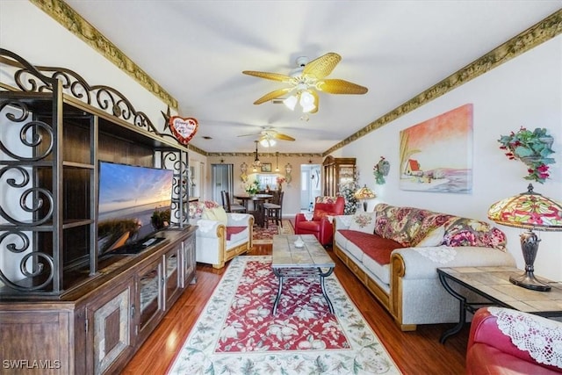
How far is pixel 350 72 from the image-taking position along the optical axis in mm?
2645

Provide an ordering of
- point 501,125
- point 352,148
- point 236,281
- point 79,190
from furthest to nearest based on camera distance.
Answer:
point 352,148 → point 236,281 → point 501,125 → point 79,190

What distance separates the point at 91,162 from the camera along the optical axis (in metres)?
1.46

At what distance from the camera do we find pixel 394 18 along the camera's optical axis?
1.77 metres

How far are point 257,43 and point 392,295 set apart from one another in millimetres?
2582

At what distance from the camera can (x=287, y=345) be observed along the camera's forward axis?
1899 mm

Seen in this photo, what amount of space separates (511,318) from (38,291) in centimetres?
235

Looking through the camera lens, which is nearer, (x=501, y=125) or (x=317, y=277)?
(x=501, y=125)

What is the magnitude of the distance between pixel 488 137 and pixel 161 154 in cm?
371

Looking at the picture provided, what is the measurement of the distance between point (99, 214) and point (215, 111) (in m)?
2.89

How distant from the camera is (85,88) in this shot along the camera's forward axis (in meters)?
1.74

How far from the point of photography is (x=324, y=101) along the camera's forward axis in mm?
3588

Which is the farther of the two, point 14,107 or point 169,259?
point 169,259

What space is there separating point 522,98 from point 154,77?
3696 millimetres

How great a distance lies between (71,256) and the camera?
169 cm

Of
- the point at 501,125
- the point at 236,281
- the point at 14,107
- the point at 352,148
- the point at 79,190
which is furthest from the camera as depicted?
the point at 352,148

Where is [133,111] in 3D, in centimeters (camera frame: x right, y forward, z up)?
(-142, 229, 74)

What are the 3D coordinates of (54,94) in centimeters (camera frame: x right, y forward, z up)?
(-113, 118, 46)

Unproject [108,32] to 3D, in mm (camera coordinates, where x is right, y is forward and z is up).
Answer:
(-1452, 1993, 1308)

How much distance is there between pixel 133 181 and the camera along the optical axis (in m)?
2.03

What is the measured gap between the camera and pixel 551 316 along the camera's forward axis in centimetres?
131

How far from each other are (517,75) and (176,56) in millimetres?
3133

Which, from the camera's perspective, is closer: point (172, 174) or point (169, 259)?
point (169, 259)
